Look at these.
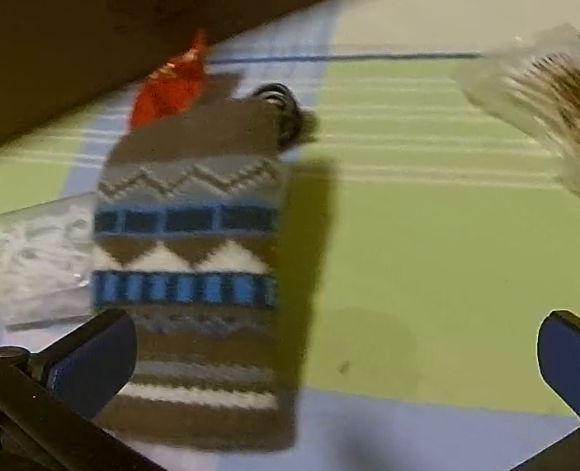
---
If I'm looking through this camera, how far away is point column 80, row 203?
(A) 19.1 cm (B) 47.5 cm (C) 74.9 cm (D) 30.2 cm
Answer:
(D) 30.2 cm
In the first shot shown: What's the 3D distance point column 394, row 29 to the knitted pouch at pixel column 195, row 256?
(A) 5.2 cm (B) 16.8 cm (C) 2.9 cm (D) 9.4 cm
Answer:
(B) 16.8 cm
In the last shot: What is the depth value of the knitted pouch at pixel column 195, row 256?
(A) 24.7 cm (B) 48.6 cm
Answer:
(A) 24.7 cm
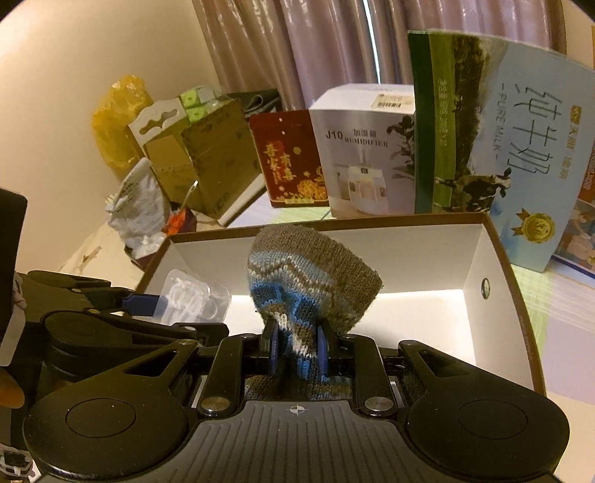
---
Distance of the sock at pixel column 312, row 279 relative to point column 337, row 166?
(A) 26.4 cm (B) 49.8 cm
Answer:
(A) 26.4 cm
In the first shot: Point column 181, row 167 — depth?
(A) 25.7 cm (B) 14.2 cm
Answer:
(A) 25.7 cm
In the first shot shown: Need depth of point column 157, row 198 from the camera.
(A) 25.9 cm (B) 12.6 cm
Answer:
(A) 25.9 cm
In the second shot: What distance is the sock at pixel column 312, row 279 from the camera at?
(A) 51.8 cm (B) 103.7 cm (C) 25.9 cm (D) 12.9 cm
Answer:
(D) 12.9 cm
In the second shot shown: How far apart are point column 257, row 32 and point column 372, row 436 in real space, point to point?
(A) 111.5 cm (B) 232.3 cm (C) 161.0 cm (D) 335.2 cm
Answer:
(C) 161.0 cm
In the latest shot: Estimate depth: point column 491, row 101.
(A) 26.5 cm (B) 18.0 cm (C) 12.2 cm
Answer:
(B) 18.0 cm
